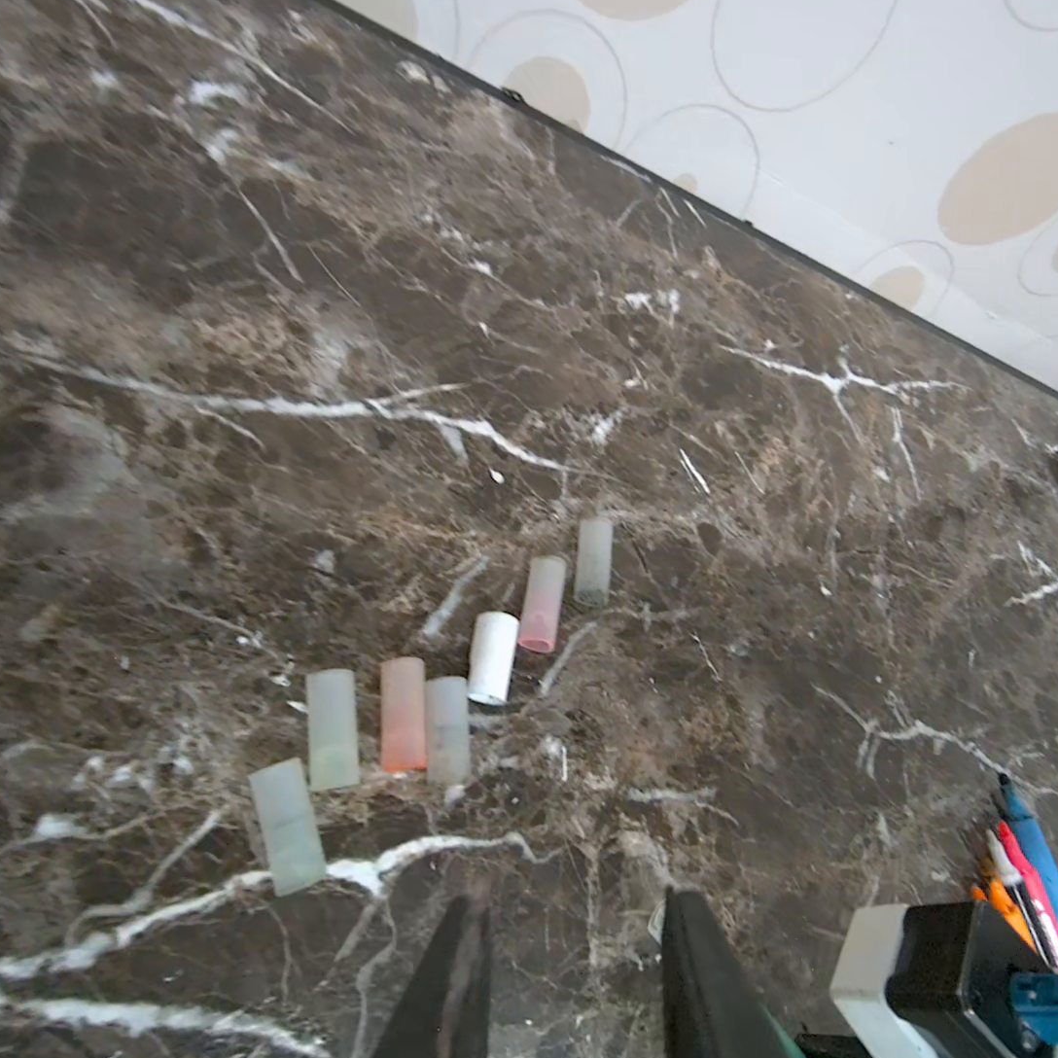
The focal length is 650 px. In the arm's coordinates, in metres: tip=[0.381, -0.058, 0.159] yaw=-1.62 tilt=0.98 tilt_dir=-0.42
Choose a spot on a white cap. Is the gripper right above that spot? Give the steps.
White cap: at (497, 629)
Spot straight below the gripper: (356, 895)
Offset right in the image ≈ 0.039 m
Offset up in the image ≈ 0.087 m
Image right, in the arm's axes = (cos(yaw), sin(yaw)) = (cos(-1.62), sin(-1.62)) = (-0.049, -0.999)
Image up, in the arm's axes = (-sin(yaw), cos(yaw)) = (0.999, -0.049)
Move = offset right × image right + offset up × image up = 0.039 × (-0.049, -0.999) + 0.087 × (0.999, -0.049) = (0.085, -0.043) m
Target = tip + move = (0.381, -0.058) + (0.085, -0.043) = (0.466, -0.101) m
Distance to move = √(0.085² + (-0.043)²) = 0.095 m
Lined up (within 0.02 m)? 0.095 ≥ 0.02, so no
